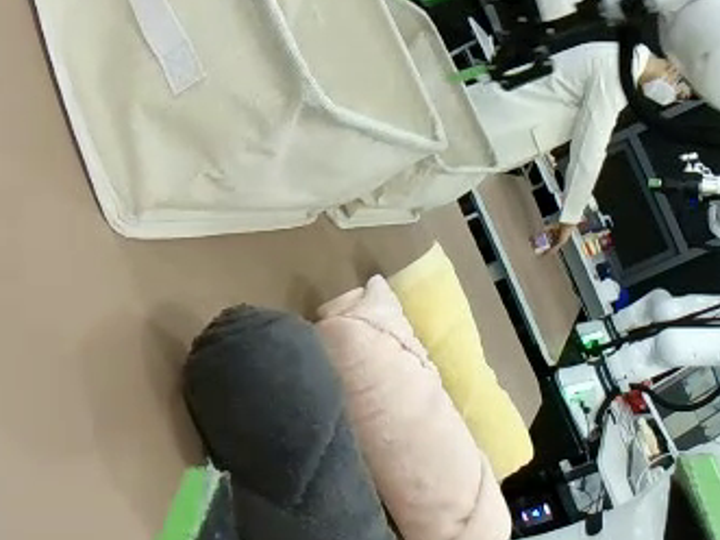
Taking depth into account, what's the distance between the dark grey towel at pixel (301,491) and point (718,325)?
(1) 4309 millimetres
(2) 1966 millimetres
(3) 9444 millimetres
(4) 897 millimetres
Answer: (2)
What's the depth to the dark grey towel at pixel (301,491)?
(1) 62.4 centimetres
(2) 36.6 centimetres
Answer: (2)
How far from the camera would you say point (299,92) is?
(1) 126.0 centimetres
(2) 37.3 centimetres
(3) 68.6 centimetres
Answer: (2)
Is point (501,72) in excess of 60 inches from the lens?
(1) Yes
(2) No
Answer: (2)
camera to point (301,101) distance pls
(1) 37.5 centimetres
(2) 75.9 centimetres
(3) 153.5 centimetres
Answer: (1)
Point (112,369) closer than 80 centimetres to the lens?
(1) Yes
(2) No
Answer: (1)
